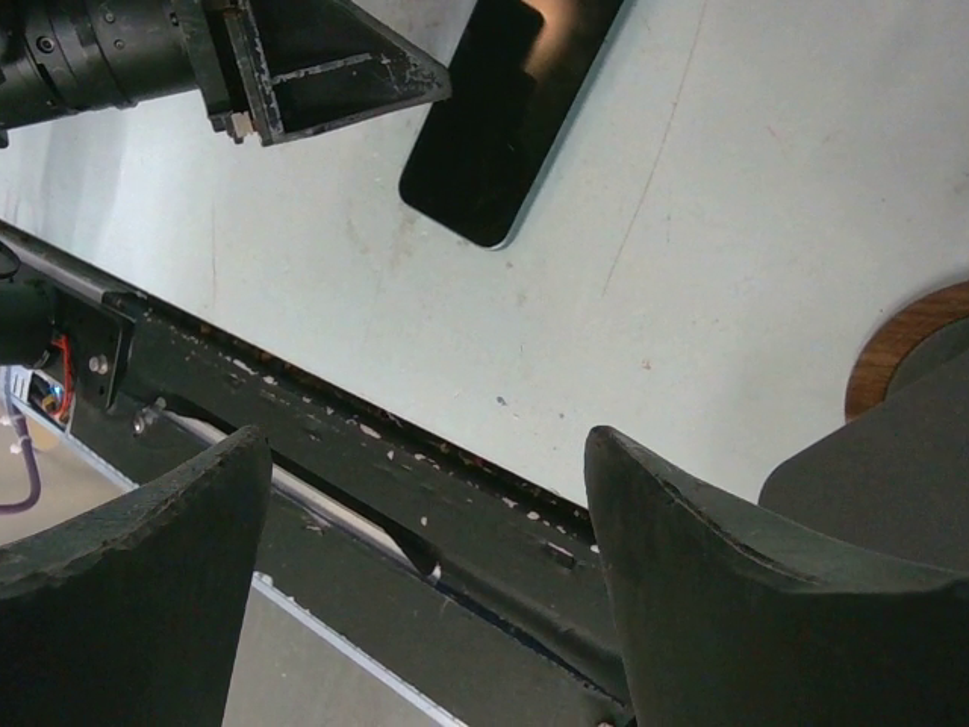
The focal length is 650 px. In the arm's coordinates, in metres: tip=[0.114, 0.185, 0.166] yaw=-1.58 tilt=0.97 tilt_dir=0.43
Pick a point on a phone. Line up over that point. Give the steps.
Phone: at (532, 41)
Spot straight below the gripper: (624, 391)
Offset right in the picture ≈ -0.038 m
Offset up in the picture ≈ 0.159 m
Picture right, in the arm's axes = (cos(yaw), sin(yaw)) = (cos(-1.58), sin(-1.58)) = (-0.009, -1.000)
Picture up, in the arm's axes = (-sin(yaw), cos(yaw)) = (1.000, -0.009)
Move = offset right × picture right + offset up × picture up = -0.038 × (-0.009, -1.000) + 0.159 × (1.000, -0.009) = (0.159, 0.037) m
Goal = tip + move = (0.114, 0.185) + (0.159, 0.037) = (0.273, 0.222) m
Length of the move = √(0.159² + 0.037²) = 0.163 m
Lined up already (within 0.02 m)? 0.163 ≥ 0.02, so no
